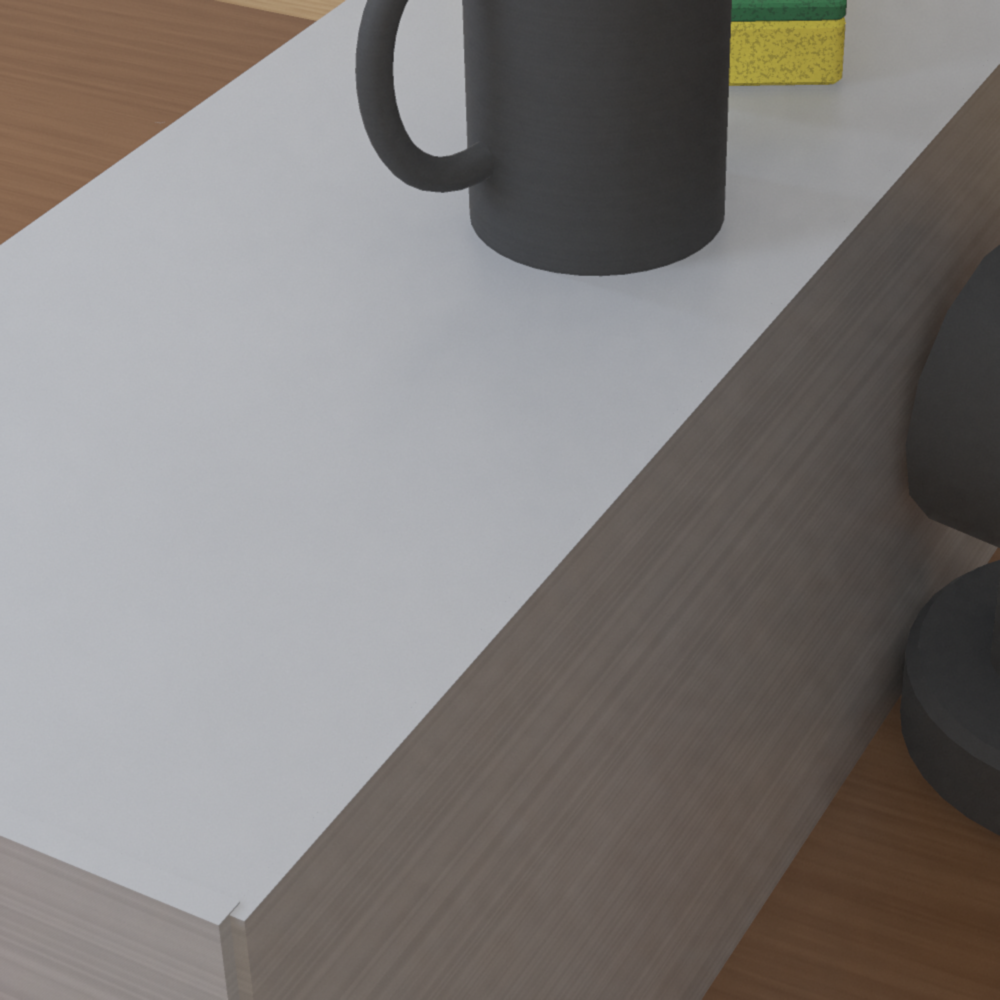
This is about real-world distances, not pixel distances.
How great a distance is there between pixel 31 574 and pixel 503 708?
4.48 inches

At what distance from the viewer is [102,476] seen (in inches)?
23.85

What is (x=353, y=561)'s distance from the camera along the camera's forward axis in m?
0.57

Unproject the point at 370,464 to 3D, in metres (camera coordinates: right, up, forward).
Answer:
(-0.032, 0.009, 0.607)

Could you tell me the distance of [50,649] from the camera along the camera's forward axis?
55.2cm

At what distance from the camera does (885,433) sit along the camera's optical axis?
77.8 cm

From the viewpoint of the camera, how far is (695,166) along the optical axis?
0.67 m

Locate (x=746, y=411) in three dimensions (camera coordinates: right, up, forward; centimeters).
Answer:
(6.5, 2.3, 65.8)

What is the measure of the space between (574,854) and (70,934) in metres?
0.17

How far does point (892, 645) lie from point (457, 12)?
26.2 cm

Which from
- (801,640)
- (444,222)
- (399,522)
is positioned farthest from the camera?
(801,640)

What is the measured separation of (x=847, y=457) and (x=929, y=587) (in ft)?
0.47

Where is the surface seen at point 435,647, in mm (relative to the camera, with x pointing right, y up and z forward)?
(-14, -33, 549)

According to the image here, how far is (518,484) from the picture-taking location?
599 millimetres

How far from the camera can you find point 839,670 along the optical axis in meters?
0.81

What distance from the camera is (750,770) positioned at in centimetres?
74.9

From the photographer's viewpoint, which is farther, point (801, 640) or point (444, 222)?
point (801, 640)

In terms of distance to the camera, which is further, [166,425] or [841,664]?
[841,664]

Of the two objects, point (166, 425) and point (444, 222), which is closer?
point (166, 425)

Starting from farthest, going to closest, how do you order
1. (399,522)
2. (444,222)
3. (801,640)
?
(801,640)
(444,222)
(399,522)

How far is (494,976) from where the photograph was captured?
608 mm

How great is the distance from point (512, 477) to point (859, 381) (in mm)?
175

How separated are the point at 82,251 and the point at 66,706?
7.79 inches
